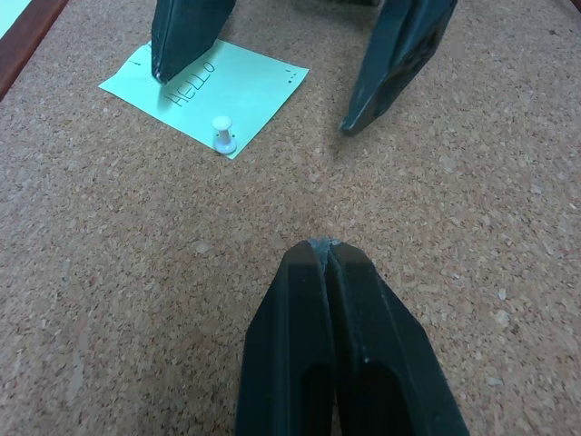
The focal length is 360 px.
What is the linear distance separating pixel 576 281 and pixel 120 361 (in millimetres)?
129

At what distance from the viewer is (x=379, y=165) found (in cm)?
12.5

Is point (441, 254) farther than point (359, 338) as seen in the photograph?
Yes

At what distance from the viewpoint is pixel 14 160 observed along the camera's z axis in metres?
0.13

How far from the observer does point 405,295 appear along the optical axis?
0.331 feet

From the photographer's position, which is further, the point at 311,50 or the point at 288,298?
the point at 311,50

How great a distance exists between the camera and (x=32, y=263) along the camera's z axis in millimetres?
109

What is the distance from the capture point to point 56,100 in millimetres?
149

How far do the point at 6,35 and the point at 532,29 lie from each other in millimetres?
252

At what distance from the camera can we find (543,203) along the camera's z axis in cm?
11.5

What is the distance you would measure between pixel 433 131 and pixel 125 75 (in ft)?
0.43

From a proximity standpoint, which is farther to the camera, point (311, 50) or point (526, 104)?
point (311, 50)

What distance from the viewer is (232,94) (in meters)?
0.15

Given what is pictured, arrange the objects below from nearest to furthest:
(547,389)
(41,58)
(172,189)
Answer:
1. (547,389)
2. (172,189)
3. (41,58)

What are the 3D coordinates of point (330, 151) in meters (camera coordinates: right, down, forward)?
(0.014, -0.025, 0.129)

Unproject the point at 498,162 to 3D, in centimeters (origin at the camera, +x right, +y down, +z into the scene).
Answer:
(7.3, -2.0, 12.4)

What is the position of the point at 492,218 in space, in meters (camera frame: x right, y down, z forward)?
(0.064, 0.000, 0.113)

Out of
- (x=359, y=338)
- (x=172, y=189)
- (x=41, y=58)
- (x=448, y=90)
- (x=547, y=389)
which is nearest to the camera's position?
(x=359, y=338)

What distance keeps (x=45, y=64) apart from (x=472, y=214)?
0.19 m

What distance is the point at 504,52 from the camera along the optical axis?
15.6cm

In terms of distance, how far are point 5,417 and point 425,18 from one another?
15.4cm

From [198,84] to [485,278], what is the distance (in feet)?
0.42

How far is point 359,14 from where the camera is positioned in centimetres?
17.5
